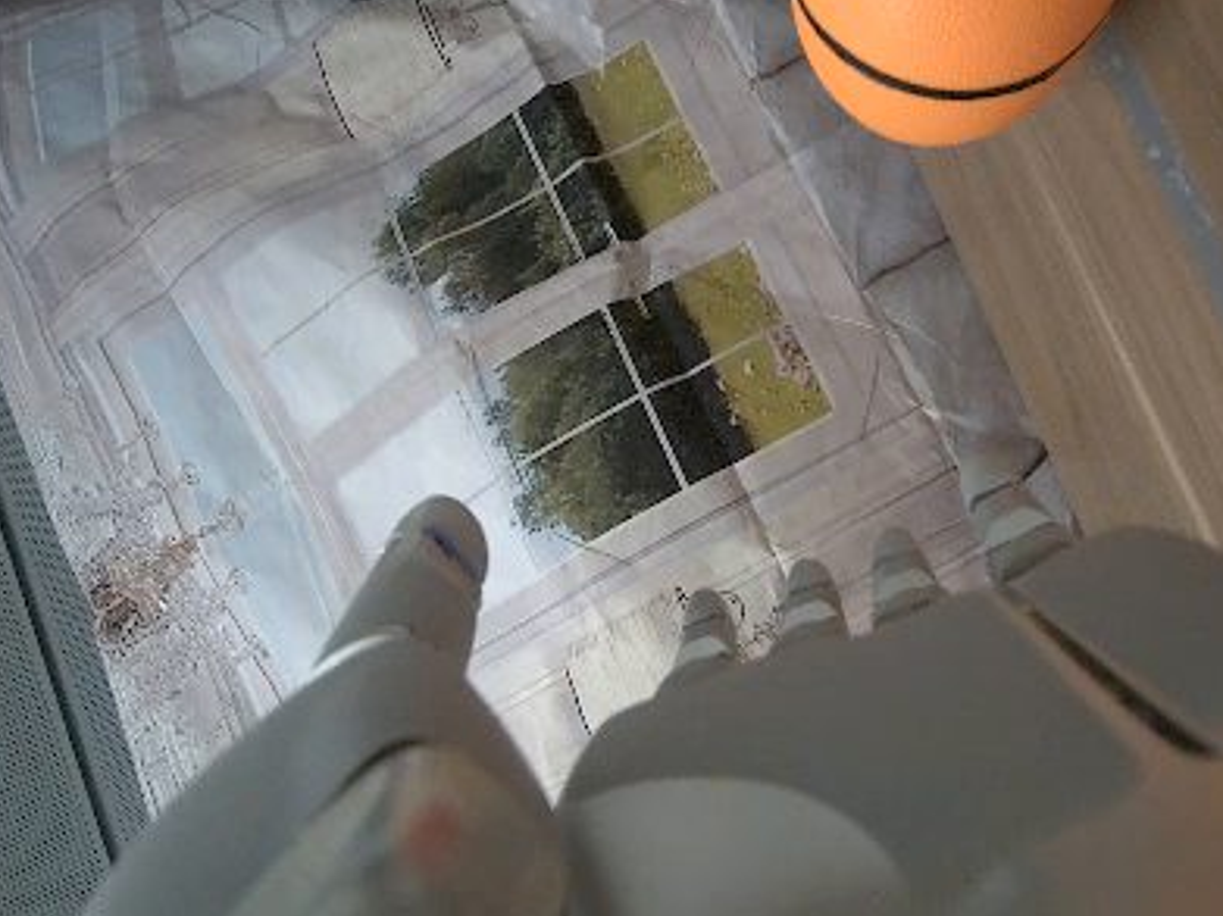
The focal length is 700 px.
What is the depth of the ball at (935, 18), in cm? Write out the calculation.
Actual size ≈ 10.2 cm
Edge pixels: (796, 18), (1108, 18)
Apparent size = 1108 − 796 = 312 px
Depth = focal length × actual size / apparent size = 700 × 10.2 / 312 = 22.9 cm
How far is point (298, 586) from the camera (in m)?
0.60
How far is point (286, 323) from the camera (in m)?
0.58
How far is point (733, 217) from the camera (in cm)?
55.5
